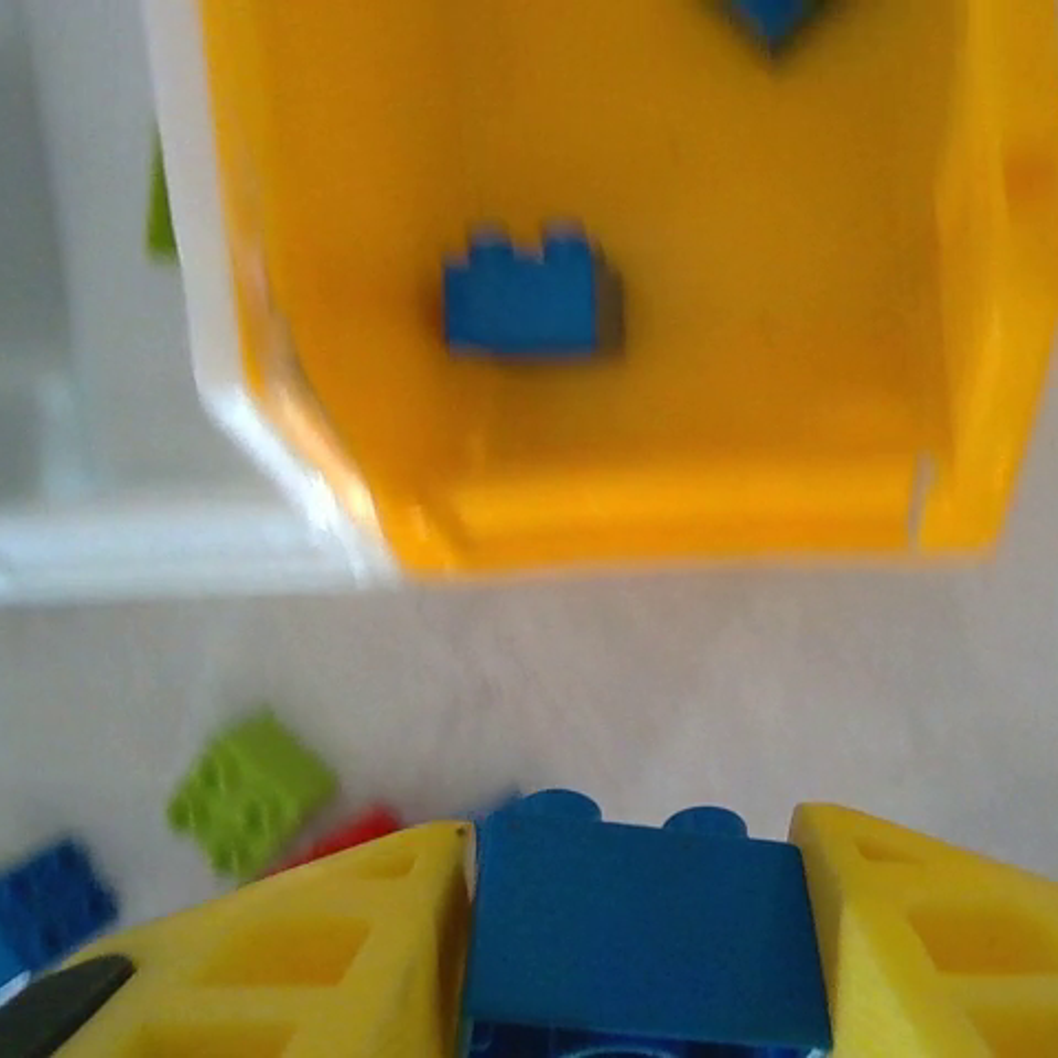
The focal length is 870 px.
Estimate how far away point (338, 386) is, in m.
0.146
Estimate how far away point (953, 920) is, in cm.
6.9
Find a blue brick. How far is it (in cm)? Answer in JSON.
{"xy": [649, 959], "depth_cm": 7.3}
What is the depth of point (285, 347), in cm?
13.5
